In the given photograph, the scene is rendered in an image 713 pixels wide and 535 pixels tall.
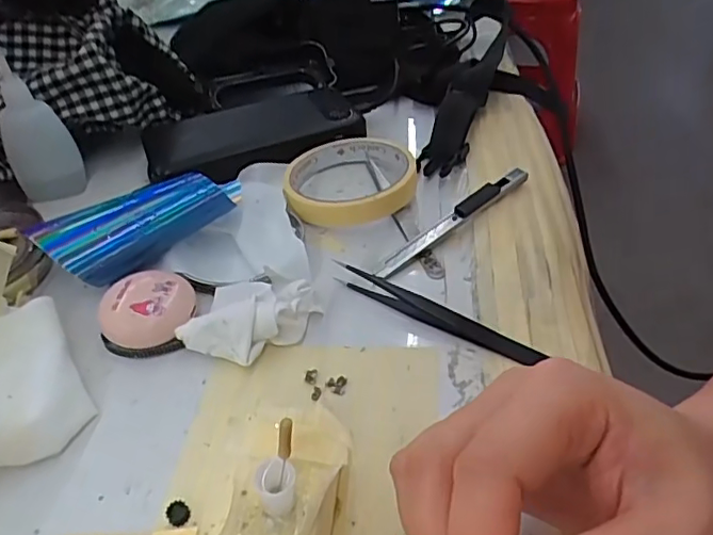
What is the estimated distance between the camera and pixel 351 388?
287 mm

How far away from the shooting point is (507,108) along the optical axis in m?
0.484

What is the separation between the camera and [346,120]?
44.2 centimetres

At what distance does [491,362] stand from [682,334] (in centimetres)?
171.5

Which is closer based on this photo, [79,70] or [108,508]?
[108,508]

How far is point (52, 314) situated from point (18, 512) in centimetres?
9.9

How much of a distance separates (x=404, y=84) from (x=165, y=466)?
0.375 metres

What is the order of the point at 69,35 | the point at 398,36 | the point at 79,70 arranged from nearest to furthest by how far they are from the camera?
the point at 79,70 → the point at 69,35 → the point at 398,36

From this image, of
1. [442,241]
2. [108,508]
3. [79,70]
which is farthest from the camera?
[79,70]

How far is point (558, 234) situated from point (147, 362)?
24.4 centimetres

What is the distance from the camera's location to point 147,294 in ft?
1.015

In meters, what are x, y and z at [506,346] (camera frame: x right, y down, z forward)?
(0.074, 0.039, 0.299)

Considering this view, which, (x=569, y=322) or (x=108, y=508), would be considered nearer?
(x=108, y=508)

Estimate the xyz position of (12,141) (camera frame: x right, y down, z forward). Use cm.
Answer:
(-23.0, -8.4, 40.3)

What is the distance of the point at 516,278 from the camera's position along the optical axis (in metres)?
0.333

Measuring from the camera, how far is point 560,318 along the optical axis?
12.36 inches

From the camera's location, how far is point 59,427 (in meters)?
0.271

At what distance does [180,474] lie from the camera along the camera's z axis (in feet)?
0.848

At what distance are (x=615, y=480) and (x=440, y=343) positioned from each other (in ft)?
0.464

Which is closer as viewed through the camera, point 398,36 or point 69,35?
point 69,35

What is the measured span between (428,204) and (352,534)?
0.840ft

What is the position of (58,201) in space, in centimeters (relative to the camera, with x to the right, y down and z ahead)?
(-21.2, -4.7, 42.9)

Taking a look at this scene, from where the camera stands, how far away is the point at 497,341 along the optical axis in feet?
0.987
